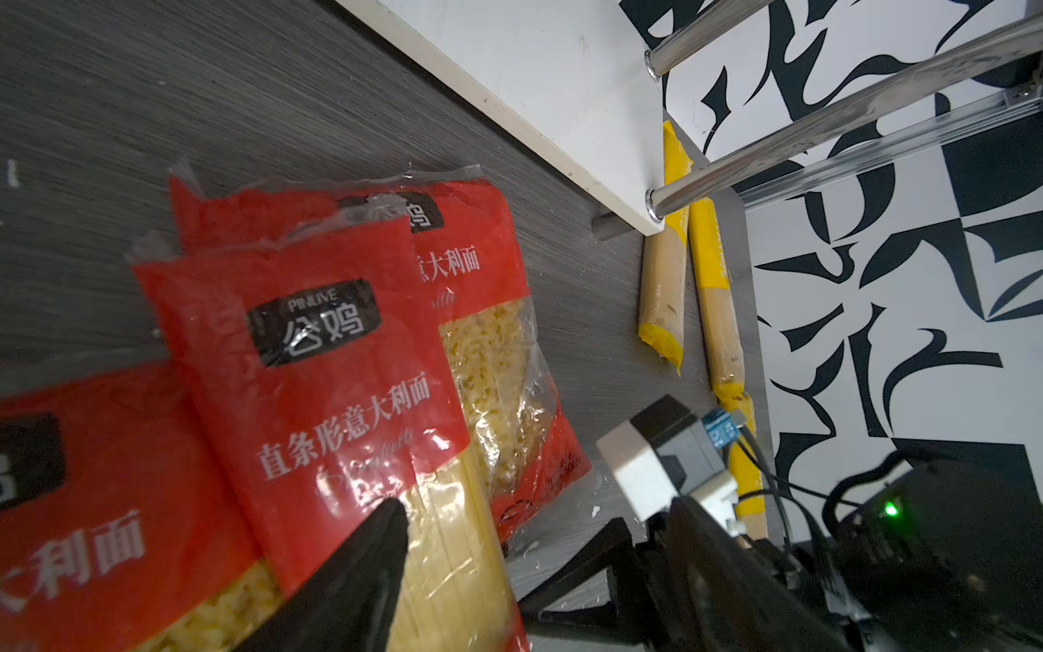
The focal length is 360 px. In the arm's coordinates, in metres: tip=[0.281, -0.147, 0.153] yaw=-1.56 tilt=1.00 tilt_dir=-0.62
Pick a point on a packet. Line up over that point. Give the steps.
Packet: pixel (121, 517)
Spot straight below the gripper: (401, 487)
Offset right in the picture ~ -0.079 m
Offset up in the picture ~ -0.002 m
Picture right, in the arm's axes = (cos(yaw), sin(yaw)) = (cos(-1.56), sin(-1.56)) = (0.011, -1.000)
Picture up, in the arm's axes = (-sin(yaw), cos(yaw)) = (1.000, 0.011)
Move = offset right * picture right + offset up * picture up = -0.079 * (0.011, -1.000) + (-0.002) * (1.000, 0.011) = (-0.003, 0.079) m
Target = tip + move = (0.281, -0.147) + (-0.003, 0.079) = (0.278, -0.068) m
Distance to move = sqrt((-0.003)**2 + 0.079**2) = 0.079 m
Already lined up (within 0.02 m)? 0.079 >= 0.02, so no
